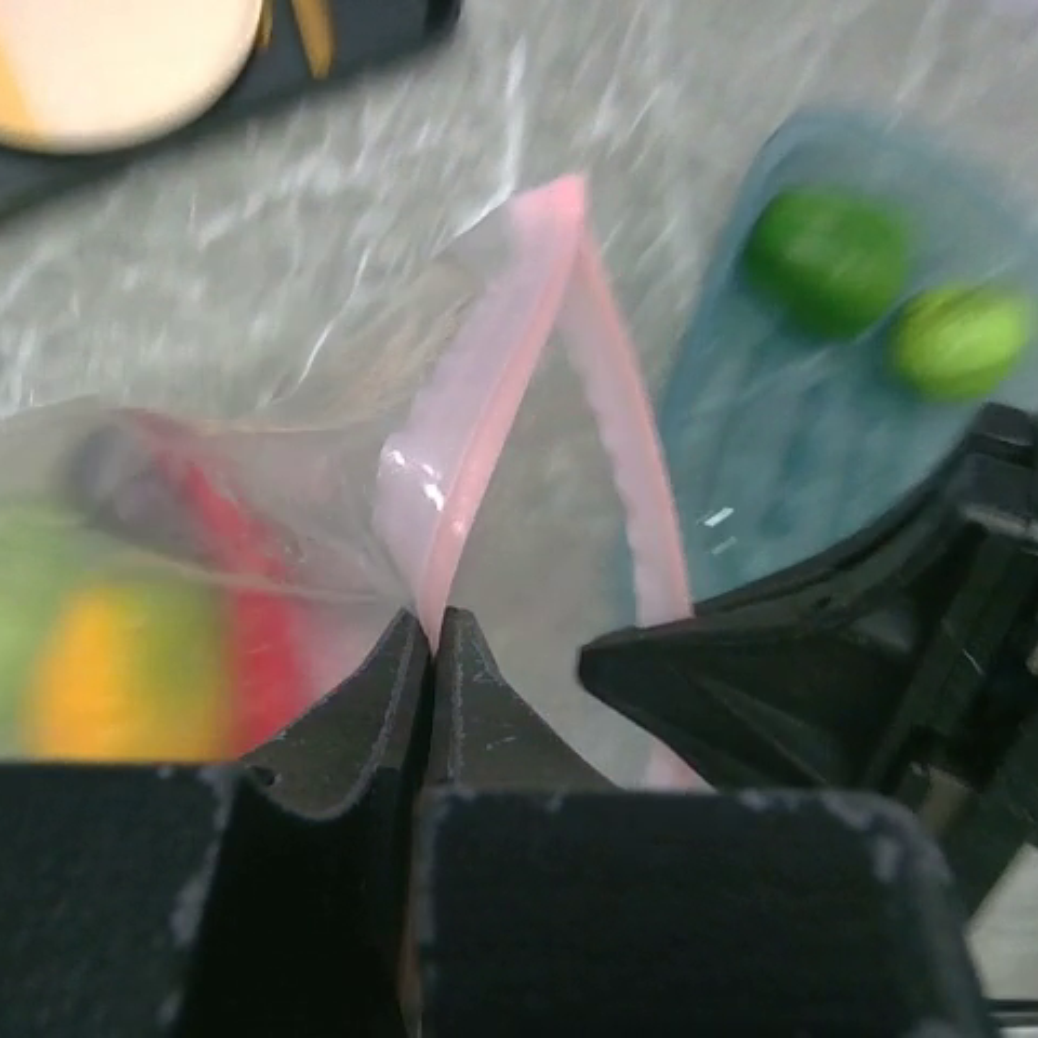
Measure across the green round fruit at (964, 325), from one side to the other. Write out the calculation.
True span ≈ 6.9 cm
Edges: (964, 286), (964, 398)
Span in pixels = 398 − 286 = 112 px
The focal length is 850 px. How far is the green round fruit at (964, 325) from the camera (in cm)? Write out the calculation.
Depth = focal length × true span / span in pixels = 850 × 6.9 / 112 = 52.4 cm
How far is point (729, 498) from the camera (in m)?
0.520
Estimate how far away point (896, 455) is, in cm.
56.2
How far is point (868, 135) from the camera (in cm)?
58.0
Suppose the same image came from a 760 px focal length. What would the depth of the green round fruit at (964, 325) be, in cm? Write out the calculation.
Depth = focal length × true span / span in pixels = 760 × 6.9 / 112 = 46.8 cm
